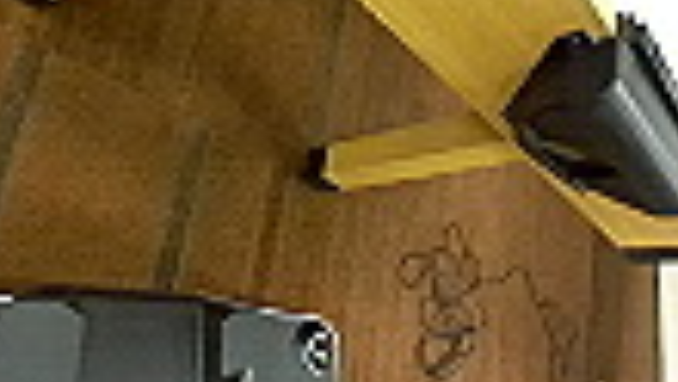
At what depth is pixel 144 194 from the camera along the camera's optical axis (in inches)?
39.14

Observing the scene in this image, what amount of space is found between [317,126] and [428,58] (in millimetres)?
865

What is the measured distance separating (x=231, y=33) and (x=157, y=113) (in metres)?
0.259

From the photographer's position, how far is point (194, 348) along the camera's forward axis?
0.773m

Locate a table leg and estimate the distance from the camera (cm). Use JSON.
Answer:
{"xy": [416, 163], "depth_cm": 109.0}

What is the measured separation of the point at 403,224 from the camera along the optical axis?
1.532 meters

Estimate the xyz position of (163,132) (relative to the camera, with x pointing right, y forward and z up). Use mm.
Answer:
(-327, 1031, 110)

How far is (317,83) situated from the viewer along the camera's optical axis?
1.338 meters

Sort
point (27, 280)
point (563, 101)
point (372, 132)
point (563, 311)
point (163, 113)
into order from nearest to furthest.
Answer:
point (563, 101), point (27, 280), point (163, 113), point (372, 132), point (563, 311)

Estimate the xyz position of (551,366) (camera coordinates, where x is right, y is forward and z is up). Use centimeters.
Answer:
(77.7, 209.2, -64.1)

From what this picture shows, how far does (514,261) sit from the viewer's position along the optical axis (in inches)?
77.27

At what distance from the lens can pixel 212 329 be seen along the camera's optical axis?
2.551 ft

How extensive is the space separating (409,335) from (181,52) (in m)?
0.923

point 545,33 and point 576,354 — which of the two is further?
point 576,354

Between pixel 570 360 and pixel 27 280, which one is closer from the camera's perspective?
pixel 27 280

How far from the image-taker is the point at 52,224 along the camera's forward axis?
0.875 meters

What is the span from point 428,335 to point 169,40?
1.030m

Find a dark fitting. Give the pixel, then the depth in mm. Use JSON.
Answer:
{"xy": [607, 126], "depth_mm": 414}

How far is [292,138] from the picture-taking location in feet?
4.148
